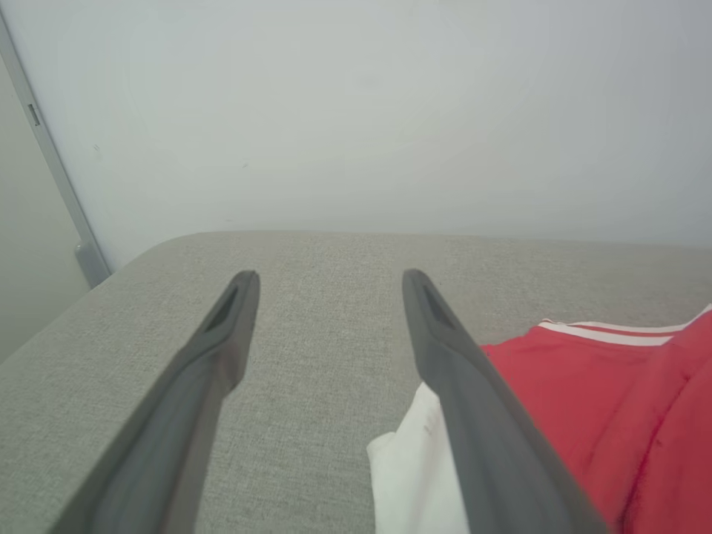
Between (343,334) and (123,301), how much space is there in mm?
237

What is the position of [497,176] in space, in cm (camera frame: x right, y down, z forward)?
(21.2, -13.7, 54.8)

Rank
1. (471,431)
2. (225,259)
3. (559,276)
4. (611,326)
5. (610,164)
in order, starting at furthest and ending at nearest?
1. (610,164)
2. (225,259)
3. (559,276)
4. (611,326)
5. (471,431)

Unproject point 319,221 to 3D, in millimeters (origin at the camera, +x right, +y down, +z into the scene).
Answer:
(-66, -82, 642)

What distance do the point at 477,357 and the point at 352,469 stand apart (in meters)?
0.159

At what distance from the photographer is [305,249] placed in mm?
421

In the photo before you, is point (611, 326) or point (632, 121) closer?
point (611, 326)

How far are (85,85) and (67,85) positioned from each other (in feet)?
0.128

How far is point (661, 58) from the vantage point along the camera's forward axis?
17.22 inches

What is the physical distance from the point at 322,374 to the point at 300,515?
0.290 ft

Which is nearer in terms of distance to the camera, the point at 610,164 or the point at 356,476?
the point at 356,476

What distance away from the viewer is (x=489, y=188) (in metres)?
0.559

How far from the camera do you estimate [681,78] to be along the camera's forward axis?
1.458 feet

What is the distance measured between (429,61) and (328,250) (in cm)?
30.0

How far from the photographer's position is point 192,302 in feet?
1.125

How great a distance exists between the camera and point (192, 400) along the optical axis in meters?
0.067

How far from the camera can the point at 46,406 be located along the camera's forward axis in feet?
0.829

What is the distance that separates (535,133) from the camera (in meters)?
0.509

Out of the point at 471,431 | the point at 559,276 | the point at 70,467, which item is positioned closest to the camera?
the point at 471,431

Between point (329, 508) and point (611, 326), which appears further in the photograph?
point (611, 326)

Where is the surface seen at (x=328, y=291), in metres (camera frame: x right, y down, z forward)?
(-0.027, 0.023, 0.341)

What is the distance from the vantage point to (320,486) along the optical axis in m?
0.196

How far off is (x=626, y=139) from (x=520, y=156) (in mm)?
137
